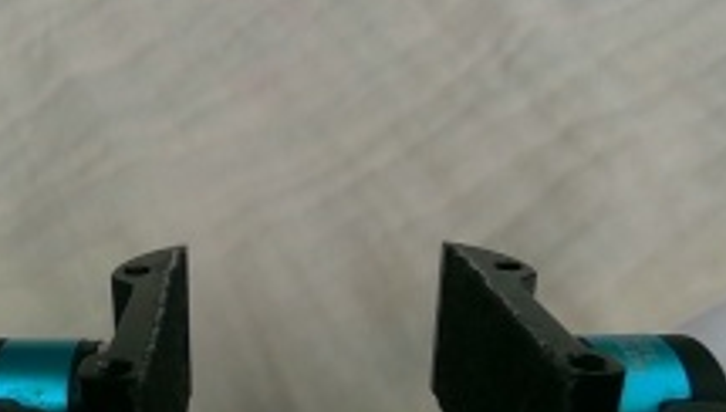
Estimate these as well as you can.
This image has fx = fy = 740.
(1) Looking at this photo, what's the depth of the spot at (x=612, y=65) (centimetres)? Use a full sentence.
Solution: The range from the camera to the spot at (x=612, y=65) is 16.4 centimetres.
(2) If you stretched a string from the spot at (x=62, y=275) straight to the spot at (x=616, y=366), how long would it be (centimetres)? Use a full sentence.
Solution: A straight line from the spot at (x=62, y=275) to the spot at (x=616, y=366) would be 9.9 centimetres long.
(3) Range to the spot at (x=59, y=221) (centimetres)? Use a full sentence.
Solution: The range from the camera to the spot at (x=59, y=221) is 13.7 centimetres.
(4) If I'm looking through this camera, how far away is the spot at (x=417, y=180) (centimetres)? Use a full sentence.
Solution: The camera sees the spot at (x=417, y=180) at a depth of 14.6 centimetres.
(5) Give the depth of the spot at (x=643, y=363) relative to the camera. Measure in centimetres. Use a full sentence.
Solution: The distance from the camera to the spot at (x=643, y=363) is 8.1 centimetres.
(6) Which object, the spot at (x=616, y=366) or the spot at (x=62, y=275), has more distance to the camera? Use a full sentence.
Solution: When the spot at (x=616, y=366) and the spot at (x=62, y=275) are compared by camera distance, the farther is the spot at (x=62, y=275).
(7) Find the distance between the spot at (x=244, y=275) and the camera. Measure in centimetres. Tell me briefly.
Solution: The spot at (x=244, y=275) sits 13.2 centimetres from the camera.
